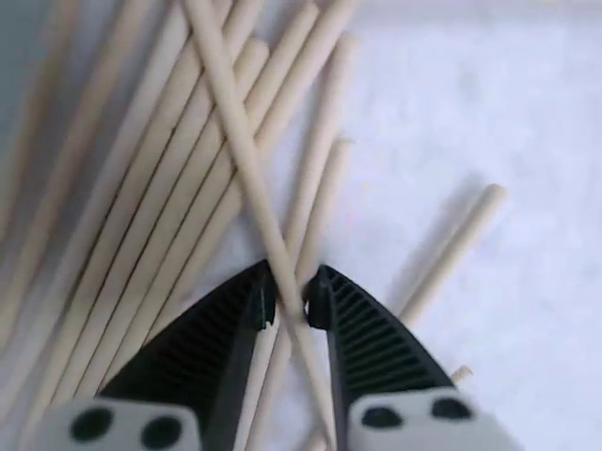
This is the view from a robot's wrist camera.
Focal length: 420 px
[request] Point column 57, row 382 is it farther from camera than the chopstick @ column 235, row 131? Return a boolean.
[reply] True
[request] Point column 258, row 247 is it farther from camera than point column 19, row 77? Return a boolean.
[reply] True
[request] Point column 72, row 423 is it farther from camera than point column 53, row 225? Return a boolean.
[reply] False
[request] Given 6.4 centimeters, is point column 157, row 365 nearer the camera than that? Return a boolean.
[reply] False
[request] What's the z-distance of point column 582, row 23 from the camera?
[reply] 10.8 centimeters
[request] If you stretched a string from point column 53, row 225 straight to the chopstick @ column 235, row 131, how long would it be?
[reply] 6.2 centimeters
